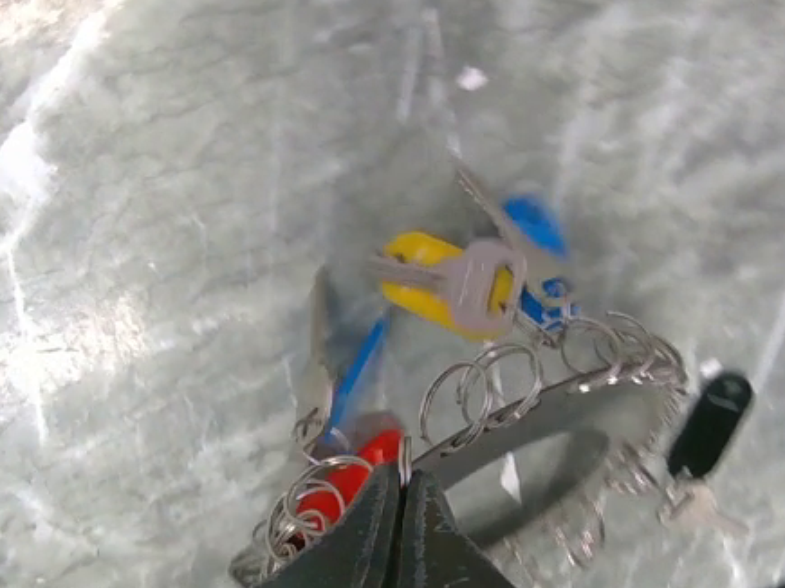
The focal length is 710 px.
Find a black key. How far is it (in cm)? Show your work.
Pixel: (699, 448)
Edges: (683, 476), (739, 373)
Size in the image = sqrt((739 - 683)^2 + (476 - 373)^2) = 117 px
True size ≈ 4.6 cm
Distance = focal length * true size / size in the image = 710 * 4.6 / 117 = 27.9 cm
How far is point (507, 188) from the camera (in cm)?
21.7
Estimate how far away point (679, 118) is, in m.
0.22
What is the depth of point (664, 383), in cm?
26.1
